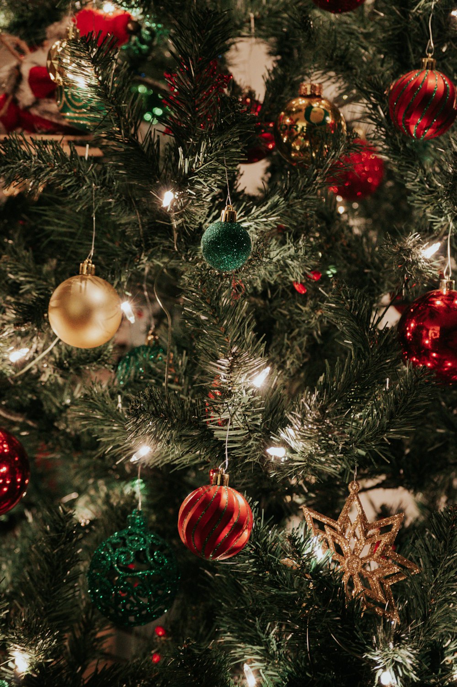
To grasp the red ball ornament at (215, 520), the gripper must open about 5.4 cm.
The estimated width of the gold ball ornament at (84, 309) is 5.8 cm.
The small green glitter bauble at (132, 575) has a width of 7.6 cm.
